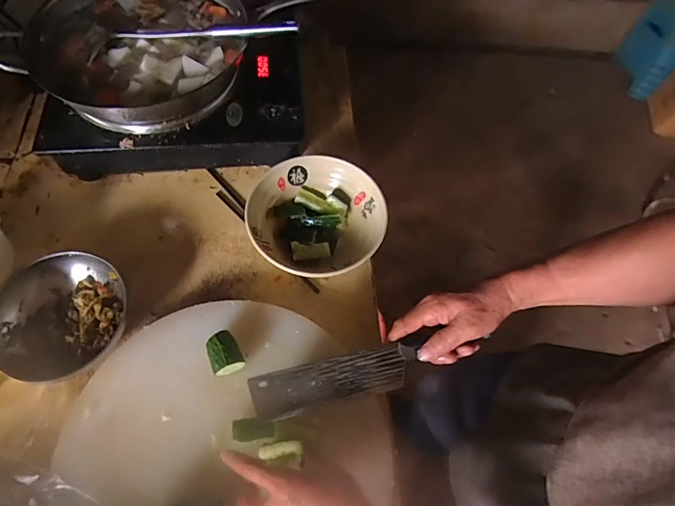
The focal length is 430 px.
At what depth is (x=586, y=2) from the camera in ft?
6.906

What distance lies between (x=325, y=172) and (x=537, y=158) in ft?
4.898

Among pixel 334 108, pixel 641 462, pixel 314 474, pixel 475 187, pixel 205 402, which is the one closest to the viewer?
pixel 641 462

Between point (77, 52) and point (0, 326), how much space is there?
422 millimetres

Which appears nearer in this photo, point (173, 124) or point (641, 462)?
point (641, 462)

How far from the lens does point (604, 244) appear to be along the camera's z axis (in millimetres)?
441

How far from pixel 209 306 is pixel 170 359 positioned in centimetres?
8.5

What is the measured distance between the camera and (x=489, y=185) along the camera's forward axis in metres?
1.790

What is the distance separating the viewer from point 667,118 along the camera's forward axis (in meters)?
1.819

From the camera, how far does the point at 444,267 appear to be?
5.264ft

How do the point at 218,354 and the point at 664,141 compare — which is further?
the point at 664,141

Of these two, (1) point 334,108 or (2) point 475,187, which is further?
(2) point 475,187

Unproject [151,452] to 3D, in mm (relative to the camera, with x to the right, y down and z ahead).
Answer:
(-215, 231, 480)

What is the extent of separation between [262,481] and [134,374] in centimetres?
22.3

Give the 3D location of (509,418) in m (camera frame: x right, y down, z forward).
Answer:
(0.197, 0.191, 0.506)

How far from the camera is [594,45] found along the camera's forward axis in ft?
6.984

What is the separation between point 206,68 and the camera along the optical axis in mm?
639

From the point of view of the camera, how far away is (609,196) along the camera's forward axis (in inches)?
72.22

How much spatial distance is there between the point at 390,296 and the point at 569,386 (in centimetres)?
107.0

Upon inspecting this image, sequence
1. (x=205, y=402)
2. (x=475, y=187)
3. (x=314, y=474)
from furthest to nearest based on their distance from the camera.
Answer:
(x=475, y=187) → (x=205, y=402) → (x=314, y=474)

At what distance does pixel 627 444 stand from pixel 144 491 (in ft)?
1.492

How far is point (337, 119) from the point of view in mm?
818

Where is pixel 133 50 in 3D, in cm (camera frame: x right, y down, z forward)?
(-32.7, -32.3, 65.7)
